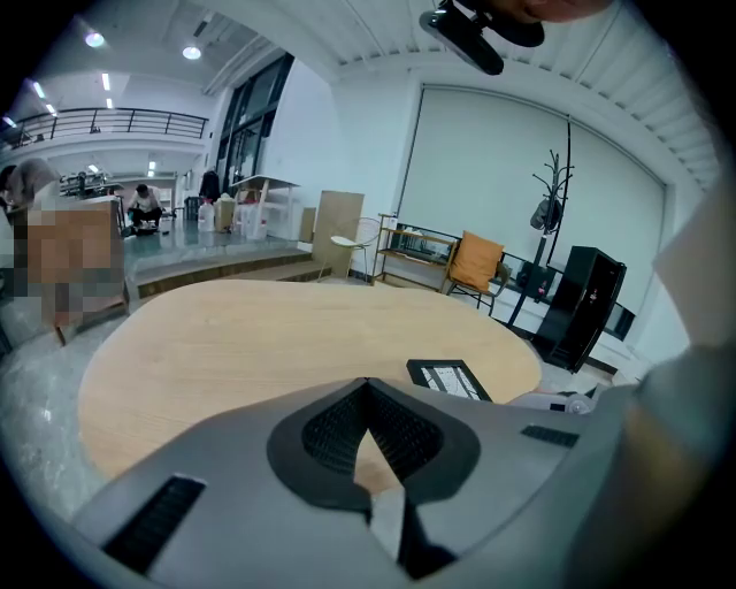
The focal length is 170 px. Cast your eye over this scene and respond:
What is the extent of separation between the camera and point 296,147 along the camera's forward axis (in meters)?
2.098

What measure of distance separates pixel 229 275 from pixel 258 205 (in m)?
1.138

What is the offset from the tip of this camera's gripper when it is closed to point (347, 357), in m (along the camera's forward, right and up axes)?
(0.170, -0.039, -0.052)

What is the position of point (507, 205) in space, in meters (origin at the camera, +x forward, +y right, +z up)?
(1.422, 1.486, 0.935)

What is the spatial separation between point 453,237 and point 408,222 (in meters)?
0.544

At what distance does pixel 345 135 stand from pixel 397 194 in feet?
3.575

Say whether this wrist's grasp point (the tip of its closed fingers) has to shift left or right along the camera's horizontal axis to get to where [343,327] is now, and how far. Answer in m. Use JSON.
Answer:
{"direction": "left", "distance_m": 0.056}

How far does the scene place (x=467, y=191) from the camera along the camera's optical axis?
1574mm

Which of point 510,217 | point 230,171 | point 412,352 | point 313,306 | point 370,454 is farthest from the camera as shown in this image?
point 230,171

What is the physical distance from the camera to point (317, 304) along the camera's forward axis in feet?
1.387

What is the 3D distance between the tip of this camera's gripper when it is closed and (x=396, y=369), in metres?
0.181

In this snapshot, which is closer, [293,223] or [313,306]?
[313,306]

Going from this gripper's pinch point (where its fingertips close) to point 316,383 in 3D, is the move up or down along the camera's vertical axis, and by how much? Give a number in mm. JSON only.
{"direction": "down", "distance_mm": 70}

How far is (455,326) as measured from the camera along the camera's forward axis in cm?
45.8

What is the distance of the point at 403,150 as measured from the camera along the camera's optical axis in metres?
1.566

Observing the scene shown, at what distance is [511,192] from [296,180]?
109.90 inches

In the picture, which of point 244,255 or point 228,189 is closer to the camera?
point 244,255

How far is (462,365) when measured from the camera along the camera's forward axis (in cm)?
27.9

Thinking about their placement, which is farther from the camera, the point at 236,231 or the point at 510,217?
the point at 236,231

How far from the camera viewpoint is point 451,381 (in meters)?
0.249

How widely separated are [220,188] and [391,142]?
512.0 centimetres

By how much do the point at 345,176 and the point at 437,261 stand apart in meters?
1.520

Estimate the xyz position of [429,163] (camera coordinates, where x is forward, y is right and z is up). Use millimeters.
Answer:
(1656, 719, 1487)

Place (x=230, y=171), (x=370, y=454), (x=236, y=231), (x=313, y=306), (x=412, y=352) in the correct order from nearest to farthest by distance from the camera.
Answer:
(x=370, y=454), (x=412, y=352), (x=313, y=306), (x=236, y=231), (x=230, y=171)

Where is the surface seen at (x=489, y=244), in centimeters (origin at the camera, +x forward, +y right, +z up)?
(140.7, 115.1, 46.5)

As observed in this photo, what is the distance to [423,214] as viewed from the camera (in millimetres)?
1846

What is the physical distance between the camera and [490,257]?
1.385 m
